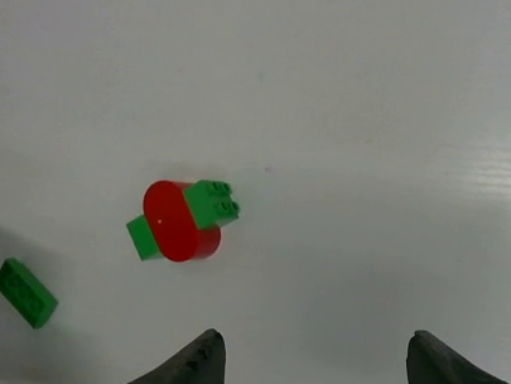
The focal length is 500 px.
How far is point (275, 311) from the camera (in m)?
0.382
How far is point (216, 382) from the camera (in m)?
0.135
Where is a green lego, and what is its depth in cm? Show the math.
Location: (140, 231)
Edge pixels: (134, 218), (151, 257)
Size in pixels = √((151 − 134)² + (257 − 218)²) = 43 px
Physical size ≈ 3.3 cm
Distance = focal length × physical size ÷ size in pixels = 500 × 3.3 ÷ 43 = 38.4 cm
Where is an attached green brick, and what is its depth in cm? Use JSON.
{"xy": [19, 286], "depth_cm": 45.5}
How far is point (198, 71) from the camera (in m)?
0.380
